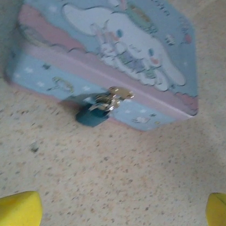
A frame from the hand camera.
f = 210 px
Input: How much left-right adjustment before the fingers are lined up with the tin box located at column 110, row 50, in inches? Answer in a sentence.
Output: To line the gripper up with the tin box located at column 110, row 50, it needs to move 0.4 in left.
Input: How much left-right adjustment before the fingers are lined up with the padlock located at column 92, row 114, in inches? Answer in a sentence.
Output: To line the gripper up with the padlock located at column 92, row 114, it needs to move 1.2 in left.
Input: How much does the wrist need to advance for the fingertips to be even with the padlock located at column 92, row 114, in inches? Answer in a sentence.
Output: Looking down the gripper's axis, the fingertips are behind the padlock located at column 92, row 114 by 4.5 in.
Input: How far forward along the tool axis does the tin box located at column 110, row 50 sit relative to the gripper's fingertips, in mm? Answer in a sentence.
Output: Projected onto the approach axis, the distance from the fingertips to the tin box located at column 110, row 50 comes to 104 mm.
